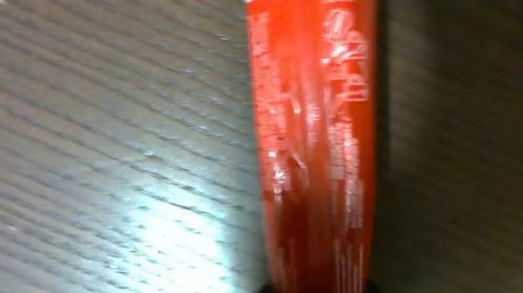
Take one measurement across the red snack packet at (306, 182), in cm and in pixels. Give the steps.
Actual size ≈ 2.6 cm
Endpoints: (262, 182), (374, 182)
Apparent size = 374 - 262 = 112 px
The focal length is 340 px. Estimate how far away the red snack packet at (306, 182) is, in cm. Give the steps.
Depth = focal length × actual size / apparent size = 340 × 2.6 / 112 = 7.9 cm
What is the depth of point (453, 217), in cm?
9.3
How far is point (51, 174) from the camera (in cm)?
9.0
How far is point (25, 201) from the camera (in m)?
0.091
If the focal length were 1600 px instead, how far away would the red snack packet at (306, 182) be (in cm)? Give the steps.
Depth = focal length × actual size / apparent size = 1600 × 2.6 / 112 = 37.1 cm
